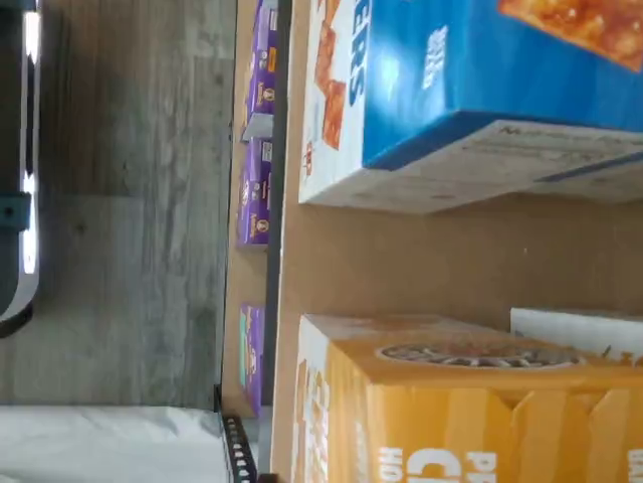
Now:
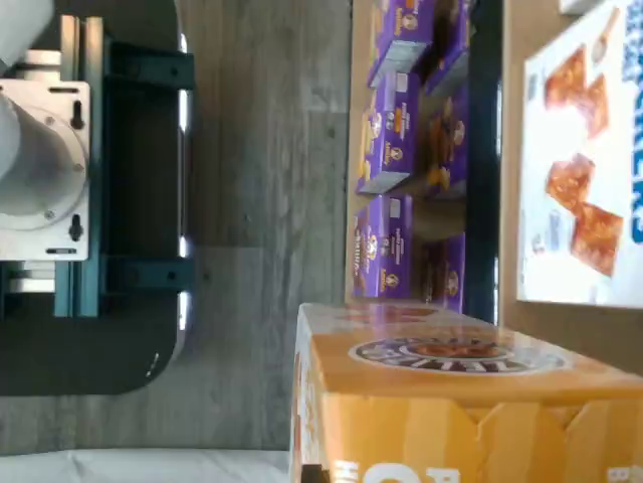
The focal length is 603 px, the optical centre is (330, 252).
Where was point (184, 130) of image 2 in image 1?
[34, 58]
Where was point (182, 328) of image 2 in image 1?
[29, 272]
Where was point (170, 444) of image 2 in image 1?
[40, 401]
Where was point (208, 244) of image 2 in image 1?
[82, 193]
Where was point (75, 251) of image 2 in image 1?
out of view
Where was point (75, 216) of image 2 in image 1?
out of view
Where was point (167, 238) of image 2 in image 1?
[7, 174]
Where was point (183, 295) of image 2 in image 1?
[28, 234]
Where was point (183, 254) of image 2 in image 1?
[29, 190]
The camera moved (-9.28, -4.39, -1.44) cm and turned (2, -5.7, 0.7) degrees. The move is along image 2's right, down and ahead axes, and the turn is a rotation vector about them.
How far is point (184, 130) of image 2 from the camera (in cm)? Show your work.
In image 1: (34, 58)
Lens distortion: small
Corrected for the turn = (34, 58) rotated by (-2, 5.7, -0.7) degrees = (106, 92)
Disparity in x = 106 - 184 = -78 px
Pixels from centre = 106 - 330 = -224 px
Depth = (focal length × move right - pixels from centre × move ahead) / disparity = (603 × (-9.28) - (-224) × (-1.44)) / (-78) = (-5595.84 - 322.56) / (-78) = -5918.4 / (-78) = 75.9 cm
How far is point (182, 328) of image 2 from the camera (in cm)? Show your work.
In image 1: (29, 272)
Lens distortion: small
Corrected for the turn = (29, 272) rotated by (-2, 5.7, -0.7) degrees = (101, 295)
Disparity in x = 101 - 182 = -81 px
Pixels from centre = 101 - 330 = -229 px
Depth = (focal length × move right - pixels from centre × move ahead) / disparity = (603 × (-9.28) - (-229) × (-1.44)) / (-81) = (-5595.84 - 329.76) / (-81) = -5925.6 / (-81) = 73.2 cm
